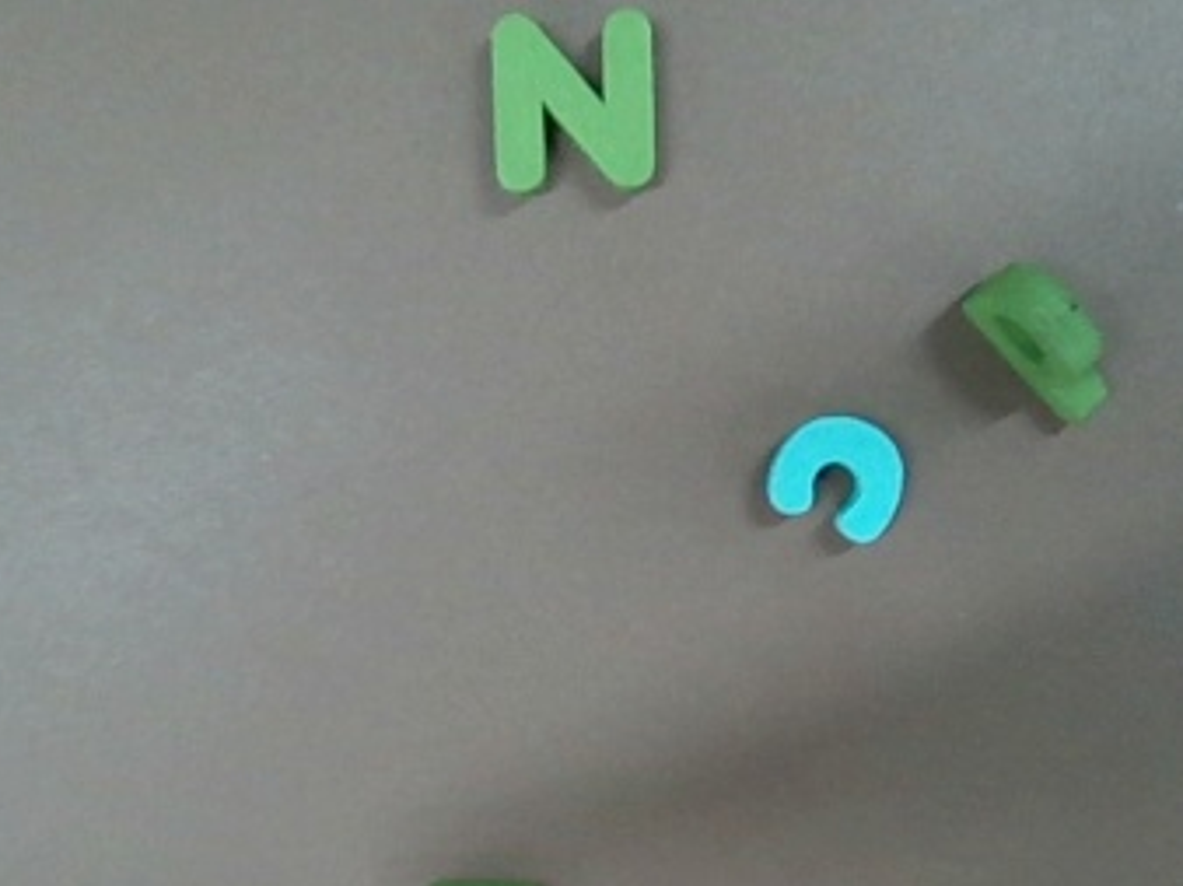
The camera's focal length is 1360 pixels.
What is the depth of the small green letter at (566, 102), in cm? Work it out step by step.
Actual size ~ 2.9 cm
Edges: (496, 105), (653, 100)
Size in pixels = sqrt((653 - 496)**2 + (105 - 100)**2) = 157 px
Depth = focal length * actual size / size in pixels = 1360 * 2.9 / 157 = 25.1 cm
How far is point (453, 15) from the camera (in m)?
0.26
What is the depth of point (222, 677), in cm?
27.3
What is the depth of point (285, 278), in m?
0.26
